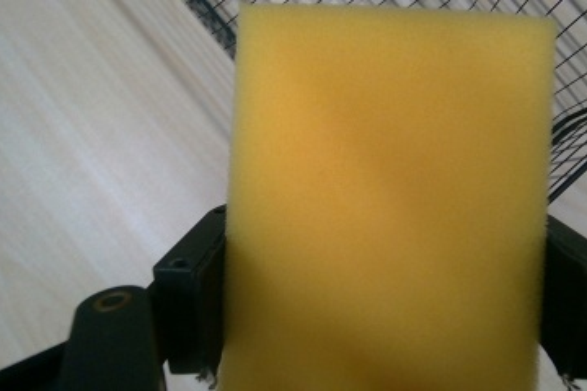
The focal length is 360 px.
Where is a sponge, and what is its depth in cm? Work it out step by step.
Position in the image: (388, 196)
Opposite edges: (229, 195), (545, 210)
Size in the image = sqrt((545 - 229)**2 + (210 - 195)**2) = 316 px
Physical size ~ 6.4 cm
Depth = focal length * physical size / size in the image = 360 * 6.4 / 316 = 7.3 cm
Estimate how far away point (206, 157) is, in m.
0.219
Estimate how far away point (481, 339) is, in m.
0.071
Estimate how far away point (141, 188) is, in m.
0.216
